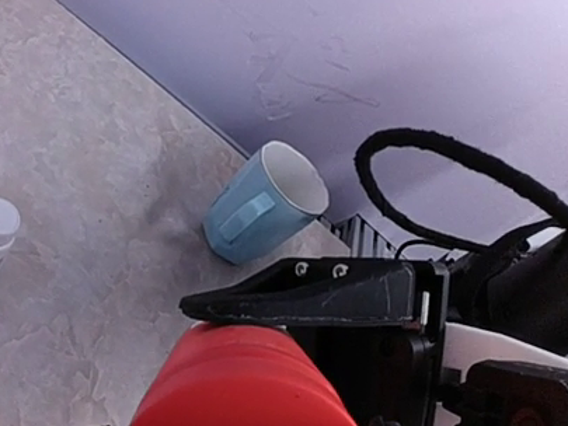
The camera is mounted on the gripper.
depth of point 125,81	21.8 inches
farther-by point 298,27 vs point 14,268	11.3 inches
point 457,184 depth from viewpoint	27.6 inches
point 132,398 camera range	13.3 inches
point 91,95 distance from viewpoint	19.7 inches
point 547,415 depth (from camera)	4.6 inches
